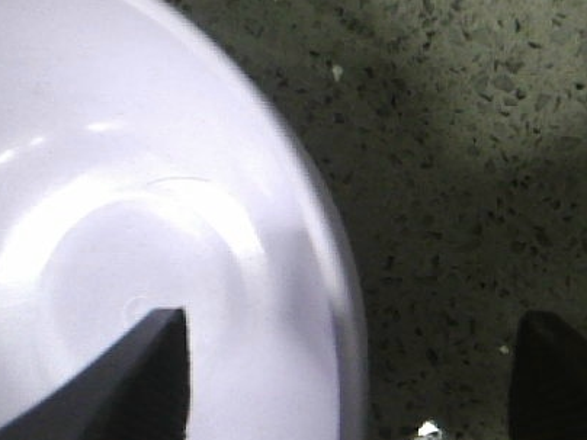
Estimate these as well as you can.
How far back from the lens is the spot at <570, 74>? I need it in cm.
around 13.4 cm

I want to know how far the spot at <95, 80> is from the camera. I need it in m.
around 0.152 m

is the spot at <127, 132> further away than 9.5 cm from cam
yep

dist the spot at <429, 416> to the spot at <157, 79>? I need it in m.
around 0.088 m

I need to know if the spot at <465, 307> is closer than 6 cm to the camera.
nope

